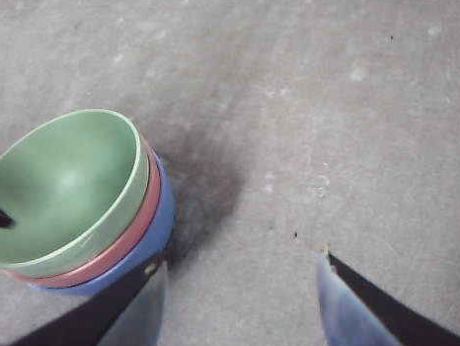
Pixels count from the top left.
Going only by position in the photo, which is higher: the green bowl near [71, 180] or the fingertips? the green bowl near [71, 180]
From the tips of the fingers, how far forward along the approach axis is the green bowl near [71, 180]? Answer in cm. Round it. 27 cm
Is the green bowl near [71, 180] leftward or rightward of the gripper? left
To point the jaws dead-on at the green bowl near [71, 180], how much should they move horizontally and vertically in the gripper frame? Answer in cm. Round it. 16 cm left / 8 cm down
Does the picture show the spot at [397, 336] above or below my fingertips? below
